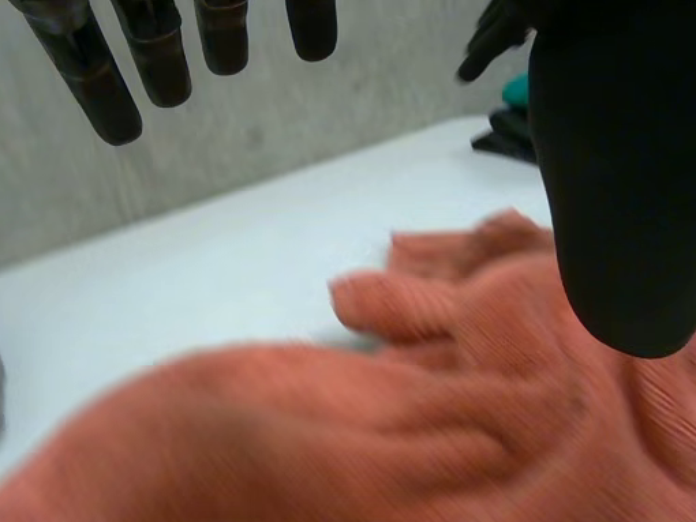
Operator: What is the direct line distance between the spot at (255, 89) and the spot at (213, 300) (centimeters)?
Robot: around 43.0 cm
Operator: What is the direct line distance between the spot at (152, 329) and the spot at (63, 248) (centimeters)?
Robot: around 34.0 cm
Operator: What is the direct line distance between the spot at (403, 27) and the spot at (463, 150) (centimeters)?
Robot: around 26.6 cm
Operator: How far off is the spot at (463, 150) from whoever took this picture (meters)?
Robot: around 0.803 m
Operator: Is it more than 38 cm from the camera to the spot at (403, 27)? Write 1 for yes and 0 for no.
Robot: 1
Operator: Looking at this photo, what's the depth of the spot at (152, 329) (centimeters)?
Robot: around 44.1 cm
